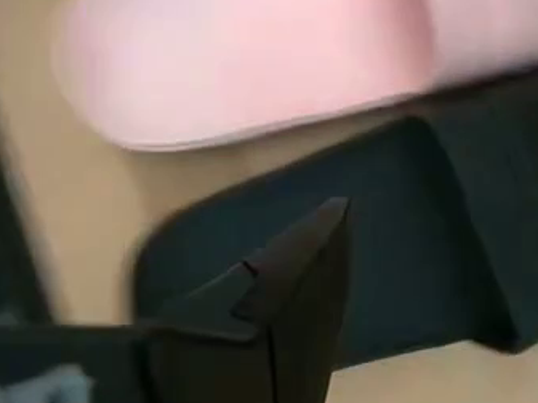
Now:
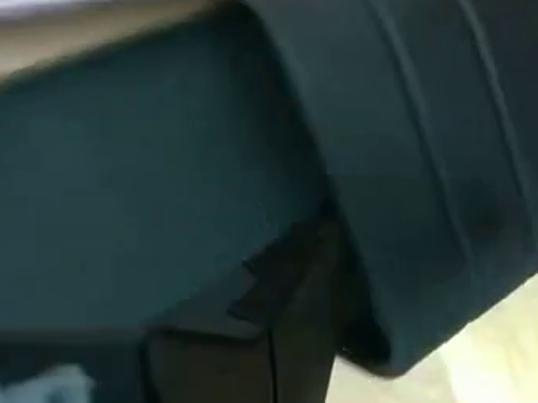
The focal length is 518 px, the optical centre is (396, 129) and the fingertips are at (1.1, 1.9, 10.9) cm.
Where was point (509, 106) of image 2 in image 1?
out of view
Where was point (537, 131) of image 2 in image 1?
out of view
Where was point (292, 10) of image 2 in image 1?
[454, 121]
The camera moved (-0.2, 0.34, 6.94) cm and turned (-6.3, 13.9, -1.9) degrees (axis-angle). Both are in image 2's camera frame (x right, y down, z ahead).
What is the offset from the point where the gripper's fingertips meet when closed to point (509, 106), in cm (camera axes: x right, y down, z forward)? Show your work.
In image 1: out of view, so can't triangulate
Depth ~ 12.0 cm
Right of the camera = (x - centre x) * depth / focal length = (509 - 396) * 12.0 / 518 = 2.6 cm
Down from the camera = (y - centre y) * depth / focal length = (106 - 129) * 12.0 / 518 = -0.5 cm
From the fingertips = (right, down, depth) - fingertips = (2.6, -0.5, 12.0) - (1.1, 1.9, 10.9) = (1.5, -2.4, 1.1) cm
Would closing now pinch that exact spot? no
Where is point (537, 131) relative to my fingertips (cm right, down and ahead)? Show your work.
In image 1: out of view, so can't triangulate
Depth ~ 12.5 cm
Right of the camera = (x - centre x) * depth / focal length = (537 - 396) * 12.5 / 518 = 3.4 cm
Down from the camera = (y - centre y) * depth / focal length = (131 - 129) * 12.5 / 518 = 0.0 cm
From the fingertips = (right, down, depth) - fingertips = (3.4, 0.0, 12.5) - (1.1, 1.9, 10.9) = (2.3, -1.9, 1.6) cm
Would closing now pinch that exact spot? no
